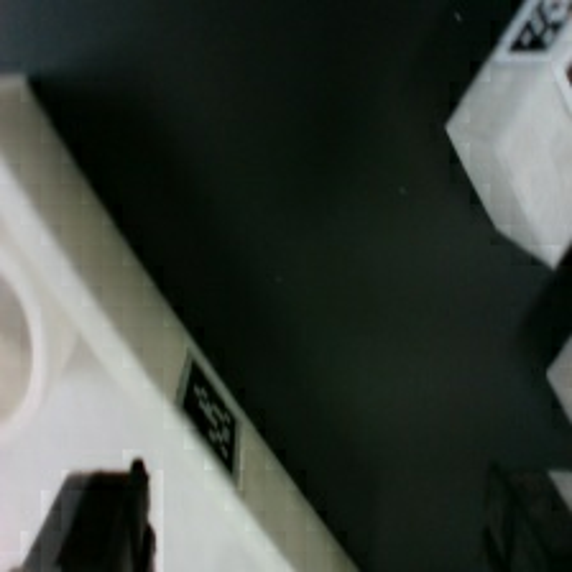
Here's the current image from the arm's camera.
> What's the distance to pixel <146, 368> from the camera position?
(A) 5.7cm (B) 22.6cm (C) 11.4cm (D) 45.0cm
C
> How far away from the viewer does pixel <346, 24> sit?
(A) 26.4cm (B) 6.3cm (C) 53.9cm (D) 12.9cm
D
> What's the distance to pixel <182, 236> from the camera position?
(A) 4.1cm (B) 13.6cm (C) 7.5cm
B
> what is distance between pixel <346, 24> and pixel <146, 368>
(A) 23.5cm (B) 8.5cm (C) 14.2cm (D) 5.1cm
B
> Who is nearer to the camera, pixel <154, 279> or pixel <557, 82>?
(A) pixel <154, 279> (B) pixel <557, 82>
B
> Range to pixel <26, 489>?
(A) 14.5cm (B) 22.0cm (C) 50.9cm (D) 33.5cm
A
